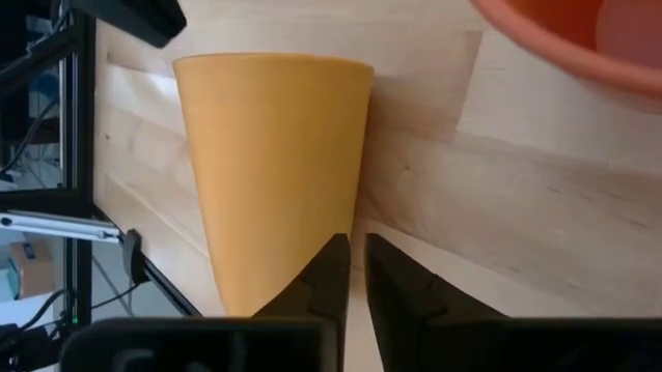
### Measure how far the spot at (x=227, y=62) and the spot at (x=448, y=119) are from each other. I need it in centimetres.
9.4

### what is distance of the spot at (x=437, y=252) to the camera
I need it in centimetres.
15.4

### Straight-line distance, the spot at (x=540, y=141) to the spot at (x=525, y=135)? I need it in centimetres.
0.6

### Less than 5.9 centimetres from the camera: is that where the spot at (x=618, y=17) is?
No.

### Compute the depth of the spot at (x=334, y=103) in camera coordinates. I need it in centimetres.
11.8

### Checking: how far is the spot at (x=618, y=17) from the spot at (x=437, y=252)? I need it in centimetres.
10.6

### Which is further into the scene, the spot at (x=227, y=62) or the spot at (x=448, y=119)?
spot at (x=448, y=119)

